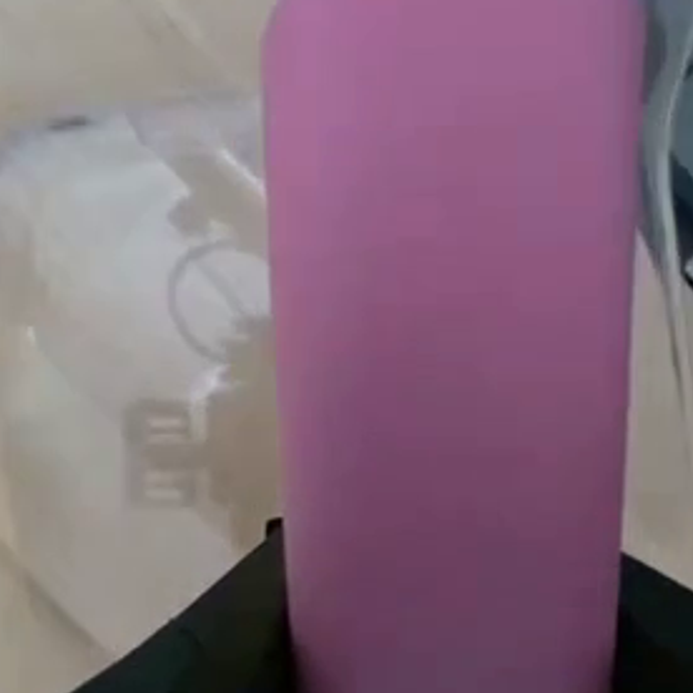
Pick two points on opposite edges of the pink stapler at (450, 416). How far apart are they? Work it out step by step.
Actual span ≈ 3.0 cm
Opposite edges: (279, 416), (626, 416)
Span in pixels = 626 - 279 = 347 px
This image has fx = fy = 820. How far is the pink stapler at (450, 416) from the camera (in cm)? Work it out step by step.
Depth = focal length * actual span / span in pixels = 820 * 3.0 / 347 = 7.1 cm
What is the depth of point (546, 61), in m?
0.06
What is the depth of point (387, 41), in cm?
6.1
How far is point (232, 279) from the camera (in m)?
0.23
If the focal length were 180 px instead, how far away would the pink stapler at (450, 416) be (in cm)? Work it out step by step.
Depth = focal length * actual span / span in pixels = 180 * 3.0 / 347 = 1.6 cm
